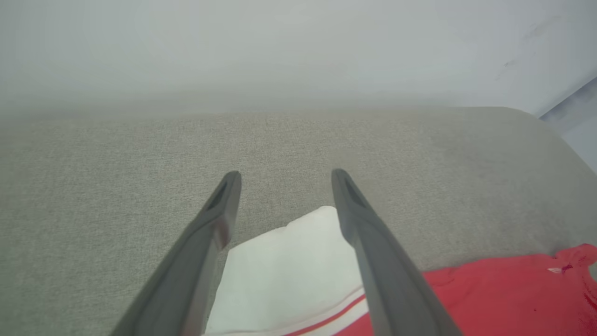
> the depth at the spot at pixel <153, 135>?
27.5 cm
> The spot at pixel <110, 189> is it farther from camera than the spot at pixel <209, 57>? Answer yes or no.
No
> Depth estimate for the spot at pixel <508, 19>, please.
44.0 cm
> What is the distance between the camera and the spot at pixel <95, 234>?
19.5 cm
> Distance between the spot at pixel <110, 189> and the spot at pixel <209, 57> please
27.3 cm
